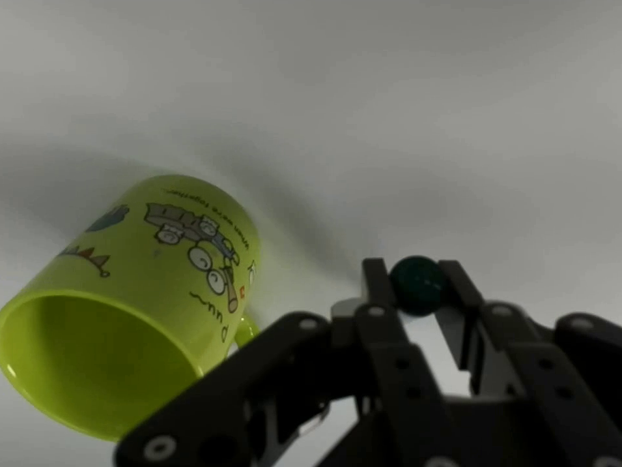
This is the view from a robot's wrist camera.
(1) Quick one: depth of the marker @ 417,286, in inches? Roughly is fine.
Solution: 6in.
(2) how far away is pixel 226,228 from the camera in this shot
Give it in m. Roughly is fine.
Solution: 0.23m.
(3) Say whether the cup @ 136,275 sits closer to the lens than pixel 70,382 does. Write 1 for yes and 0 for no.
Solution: 1
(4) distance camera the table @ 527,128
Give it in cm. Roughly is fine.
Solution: 20cm.
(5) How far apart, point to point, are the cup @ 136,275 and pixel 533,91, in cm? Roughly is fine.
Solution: 18cm.
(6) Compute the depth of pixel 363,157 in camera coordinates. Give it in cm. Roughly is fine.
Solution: 22cm.
